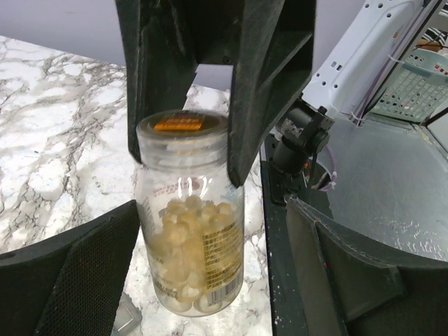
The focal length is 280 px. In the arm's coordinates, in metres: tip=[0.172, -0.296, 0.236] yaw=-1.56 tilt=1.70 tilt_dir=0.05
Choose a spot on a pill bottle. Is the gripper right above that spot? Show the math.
Pill bottle: at (190, 231)
Spot straight below the gripper: (213, 205)
Offset right in the image ≈ -0.012 m
Offset up in the image ≈ -0.031 m
Image right, in the arm's axes = (cos(yaw), sin(yaw)) = (cos(-1.56), sin(-1.56)) = (0.011, -1.000)
Image up, in the arm's axes = (-sin(yaw), cos(yaw)) = (1.000, 0.011)
Move = offset right × image right + offset up × image up = -0.012 × (0.011, -1.000) + (-0.031) × (1.000, 0.011) = (-0.031, 0.012) m
Goal = tip + move = (0.172, -0.296) + (-0.031, 0.012) = (0.141, -0.284) m
Distance to move = √((-0.031)² + 0.012²) = 0.033 m
Lined up (within 0.02 m)? 0.033 ≥ 0.02, so no
